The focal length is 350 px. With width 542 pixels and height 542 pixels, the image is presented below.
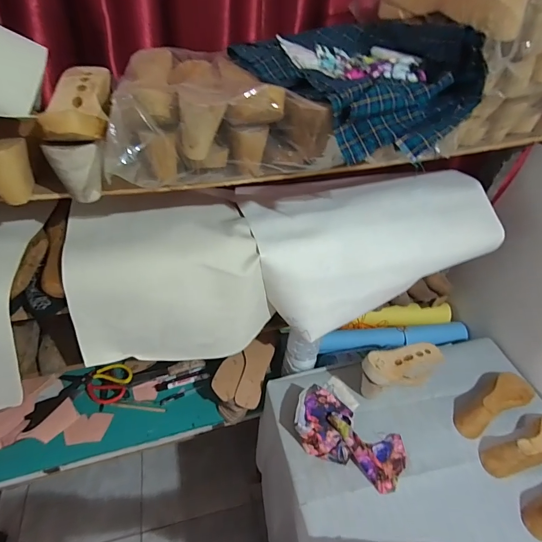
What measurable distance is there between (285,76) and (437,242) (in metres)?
0.55

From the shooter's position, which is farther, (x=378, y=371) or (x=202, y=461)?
(x=202, y=461)

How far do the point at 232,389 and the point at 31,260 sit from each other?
0.55 meters

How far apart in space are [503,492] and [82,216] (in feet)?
3.43

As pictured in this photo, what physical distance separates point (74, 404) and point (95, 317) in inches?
18.79

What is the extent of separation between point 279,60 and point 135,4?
0.33m

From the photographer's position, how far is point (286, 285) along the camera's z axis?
2.394 ft

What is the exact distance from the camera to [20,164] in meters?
0.43

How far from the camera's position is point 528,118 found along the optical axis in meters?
0.69

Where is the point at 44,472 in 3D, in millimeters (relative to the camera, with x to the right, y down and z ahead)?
(-554, 492, 862)

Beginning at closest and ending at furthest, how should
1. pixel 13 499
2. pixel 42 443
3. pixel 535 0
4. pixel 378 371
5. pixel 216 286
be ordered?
pixel 535 0 < pixel 216 286 < pixel 378 371 < pixel 42 443 < pixel 13 499

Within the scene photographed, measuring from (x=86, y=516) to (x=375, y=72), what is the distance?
5.538 ft

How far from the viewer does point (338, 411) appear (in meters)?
0.80

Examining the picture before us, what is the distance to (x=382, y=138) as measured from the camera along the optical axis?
1.562 ft

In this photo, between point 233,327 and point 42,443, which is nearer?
point 233,327

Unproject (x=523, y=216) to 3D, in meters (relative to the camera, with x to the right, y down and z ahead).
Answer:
(0.707, -0.154, 0.985)

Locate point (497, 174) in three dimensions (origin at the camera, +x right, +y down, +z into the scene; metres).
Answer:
(0.592, -0.252, 0.919)

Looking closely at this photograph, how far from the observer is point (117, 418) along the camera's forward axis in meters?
0.94

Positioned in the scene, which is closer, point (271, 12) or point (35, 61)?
point (35, 61)

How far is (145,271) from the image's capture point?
25.22 inches

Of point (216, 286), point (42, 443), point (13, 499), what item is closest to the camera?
point (216, 286)

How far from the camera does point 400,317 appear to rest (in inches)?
51.12

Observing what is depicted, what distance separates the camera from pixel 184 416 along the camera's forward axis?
0.95 m
